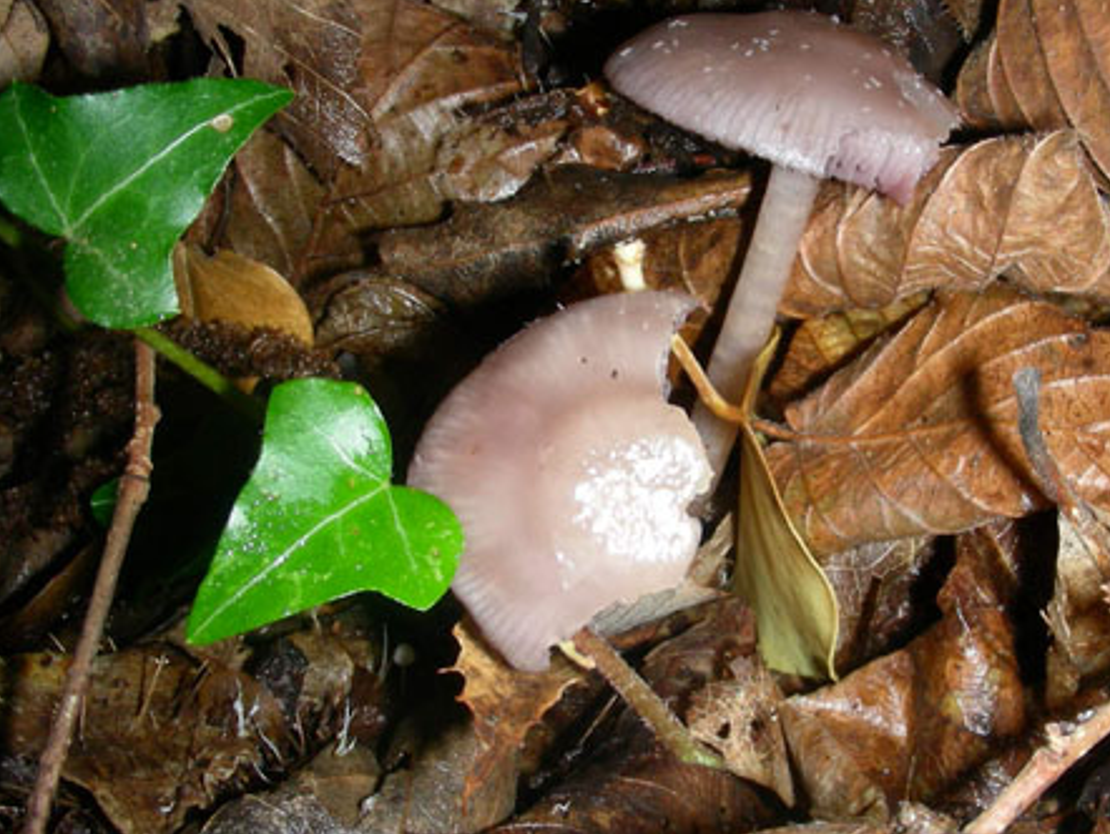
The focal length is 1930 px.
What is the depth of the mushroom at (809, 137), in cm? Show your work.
Edge pixels: (948, 101), (708, 380)
Physical size ≈ 5.4 cm
Size in pixels = √((948 - 708)² + (380 - 101)²) = 368 px
Depth = focal length × physical size / size in pixels = 1930 × 5.4 / 368 = 28.3 cm
